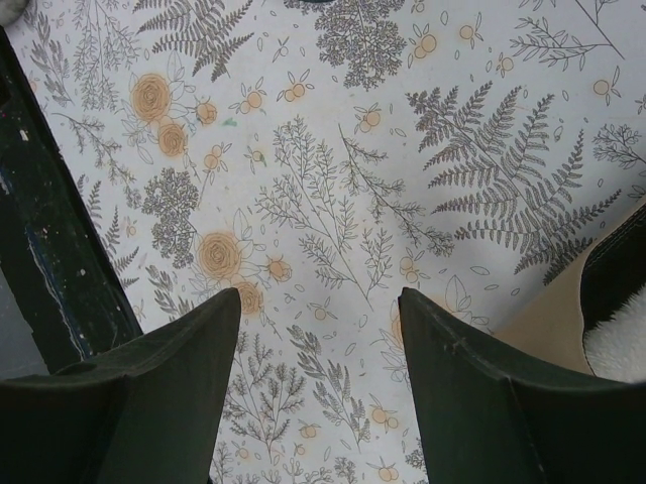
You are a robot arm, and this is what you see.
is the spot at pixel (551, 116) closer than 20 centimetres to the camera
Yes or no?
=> No.
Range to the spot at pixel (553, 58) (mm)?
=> Roughly 242 millimetres.
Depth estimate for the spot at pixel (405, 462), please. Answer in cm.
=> Roughly 29.8 centimetres.
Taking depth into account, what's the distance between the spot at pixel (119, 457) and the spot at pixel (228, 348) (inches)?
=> Roughly 2.5 inches.
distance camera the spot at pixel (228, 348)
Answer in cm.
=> Roughly 13.0 centimetres.
